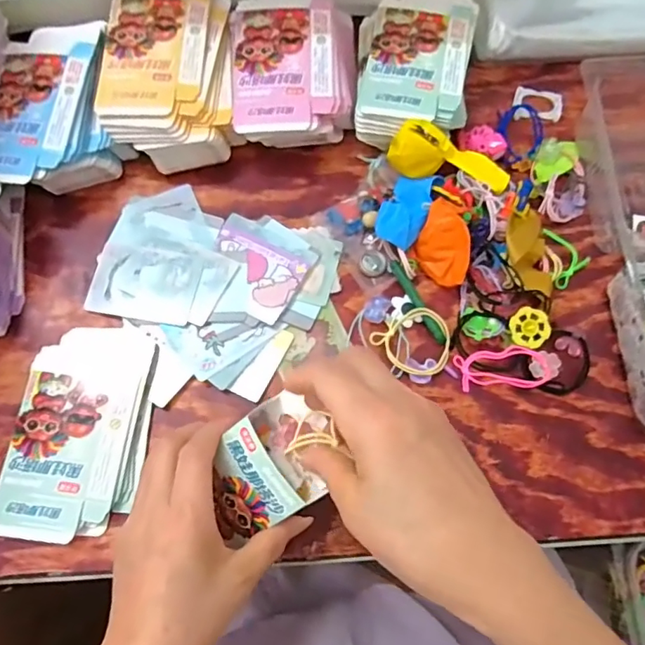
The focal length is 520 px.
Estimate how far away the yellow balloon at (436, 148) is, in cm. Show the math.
Edge pixels: (399, 128), (503, 192)
Real size: about 10.3 cm
Size in pixels = sqrt((503 - 399)^2 + (192 - 128)^2) = 122 px
Distance = focal length * real size / size in pixels = 520 * 10.3 / 122 = 43.9 cm
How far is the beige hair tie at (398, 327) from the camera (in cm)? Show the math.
Edge pixels: (369, 341), (450, 341)
Real size: about 6.5 cm
Size in pixels = 450 - 369 = 81 px
Distance = focal length * real size / size in pixels = 520 * 6.5 / 81 = 41.7 cm
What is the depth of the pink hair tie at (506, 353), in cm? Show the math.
Edge pixels: (459, 370), (551, 365)
Real size: about 7.3 cm
Size in pixels = sqrt((551 - 459)^2 + (370 - 365)^2) = 92 px
Distance = focal length * real size / size in pixels = 520 * 7.3 / 92 = 41.3 cm
